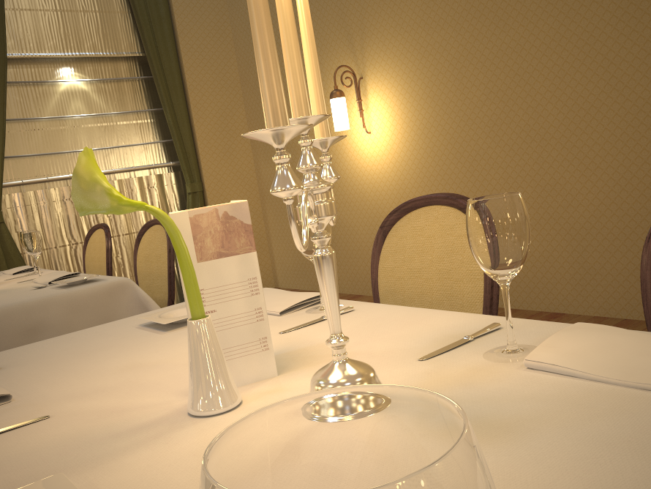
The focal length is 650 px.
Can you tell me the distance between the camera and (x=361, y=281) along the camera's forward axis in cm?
533

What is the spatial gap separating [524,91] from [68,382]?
3.29m

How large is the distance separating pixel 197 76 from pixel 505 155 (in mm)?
3163

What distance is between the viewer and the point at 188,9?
5895mm

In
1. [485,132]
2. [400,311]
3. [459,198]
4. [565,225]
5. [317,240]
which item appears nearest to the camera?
[317,240]

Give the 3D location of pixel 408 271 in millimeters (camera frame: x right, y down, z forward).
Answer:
(220, 71, 1715)

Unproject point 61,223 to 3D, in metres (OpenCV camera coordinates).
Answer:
(-2.18, -0.17, 5.41)

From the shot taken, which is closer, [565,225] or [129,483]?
[129,483]

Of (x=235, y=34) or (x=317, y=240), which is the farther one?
(x=235, y=34)

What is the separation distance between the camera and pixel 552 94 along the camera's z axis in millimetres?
3644

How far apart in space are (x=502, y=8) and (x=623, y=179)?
123cm

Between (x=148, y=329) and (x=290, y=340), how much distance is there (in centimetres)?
47

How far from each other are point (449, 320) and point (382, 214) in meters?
3.83

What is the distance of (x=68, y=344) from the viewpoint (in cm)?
149

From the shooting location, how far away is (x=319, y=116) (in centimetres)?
76

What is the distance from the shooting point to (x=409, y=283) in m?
1.71

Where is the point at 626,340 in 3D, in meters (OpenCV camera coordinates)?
(0.39, 0.12, 0.84)

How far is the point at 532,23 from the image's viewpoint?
144 inches

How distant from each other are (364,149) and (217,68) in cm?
192

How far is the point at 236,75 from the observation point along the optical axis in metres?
6.19

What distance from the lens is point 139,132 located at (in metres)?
5.86

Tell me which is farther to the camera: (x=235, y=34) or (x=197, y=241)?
(x=235, y=34)

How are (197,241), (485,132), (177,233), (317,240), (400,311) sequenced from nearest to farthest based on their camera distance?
1. (317,240)
2. (177,233)
3. (197,241)
4. (400,311)
5. (485,132)
